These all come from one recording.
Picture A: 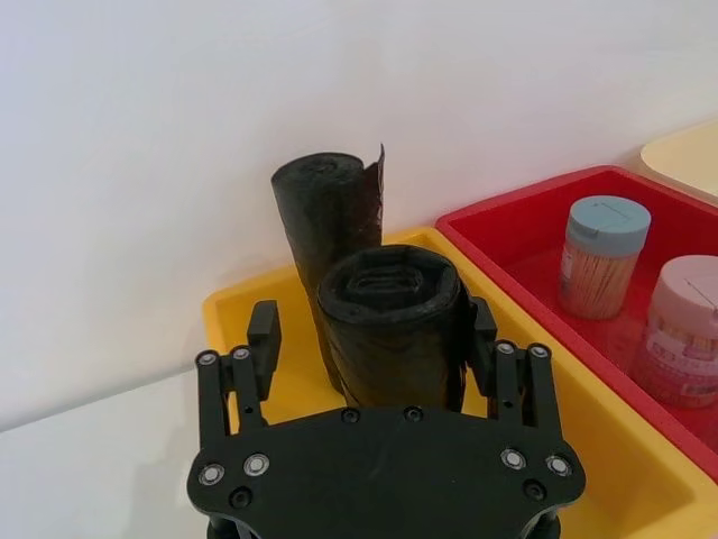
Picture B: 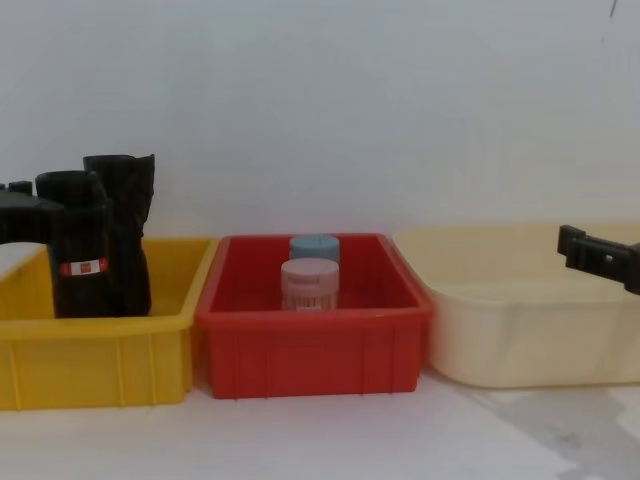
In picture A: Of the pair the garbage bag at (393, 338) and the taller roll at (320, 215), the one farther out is the taller roll.
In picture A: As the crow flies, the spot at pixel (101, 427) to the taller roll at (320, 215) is 9.4 inches.
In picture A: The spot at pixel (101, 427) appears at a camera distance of 12.3 inches.
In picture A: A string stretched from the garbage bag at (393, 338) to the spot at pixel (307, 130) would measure 7.5 inches.
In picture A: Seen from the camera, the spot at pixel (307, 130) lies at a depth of 11.6 inches.
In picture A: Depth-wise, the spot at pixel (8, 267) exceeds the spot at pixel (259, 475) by 6.7 inches.
